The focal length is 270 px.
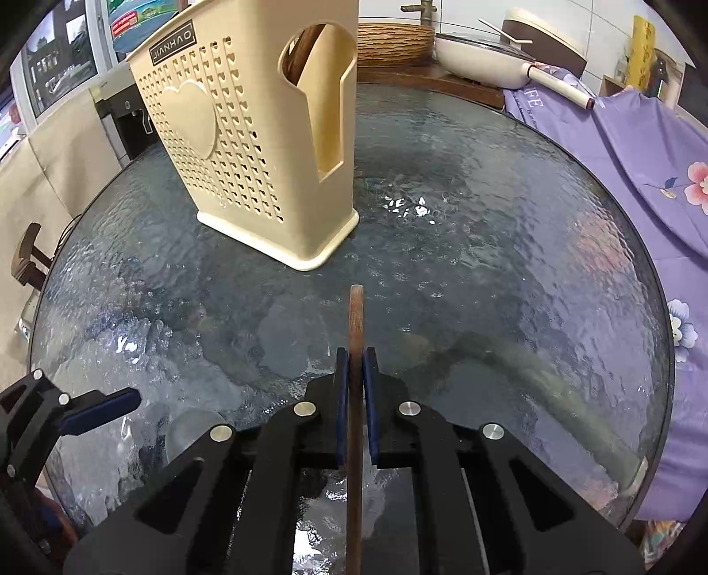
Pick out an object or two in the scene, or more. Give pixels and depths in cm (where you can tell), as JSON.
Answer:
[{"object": "brown wooden chopstick", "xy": [356, 319], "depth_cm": 13.4}, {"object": "wicker basket", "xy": [393, 42]}, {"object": "cream pan", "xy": [482, 58]}, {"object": "purple floral cloth", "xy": [641, 146]}]

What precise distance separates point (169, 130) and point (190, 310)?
120 mm

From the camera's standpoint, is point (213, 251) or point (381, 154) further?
point (381, 154)

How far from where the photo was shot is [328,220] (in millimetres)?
158

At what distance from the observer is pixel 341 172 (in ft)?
0.47

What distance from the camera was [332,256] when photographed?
0.17m

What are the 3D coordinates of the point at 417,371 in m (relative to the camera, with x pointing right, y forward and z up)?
(0.032, 0.129, -0.043)

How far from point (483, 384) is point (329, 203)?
12.9 centimetres

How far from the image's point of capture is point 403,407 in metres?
0.08

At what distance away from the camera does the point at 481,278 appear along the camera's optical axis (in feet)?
0.52

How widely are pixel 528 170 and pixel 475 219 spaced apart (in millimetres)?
141

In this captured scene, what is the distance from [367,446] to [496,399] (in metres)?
0.07

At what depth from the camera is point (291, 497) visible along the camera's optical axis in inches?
1.87

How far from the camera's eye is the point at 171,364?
13.2 cm

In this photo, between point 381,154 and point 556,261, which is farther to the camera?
point 381,154

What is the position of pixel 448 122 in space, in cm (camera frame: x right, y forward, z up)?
(13.3, 31.4, 22.7)

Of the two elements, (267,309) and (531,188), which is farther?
(531,188)

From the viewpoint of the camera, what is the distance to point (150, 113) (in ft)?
0.38
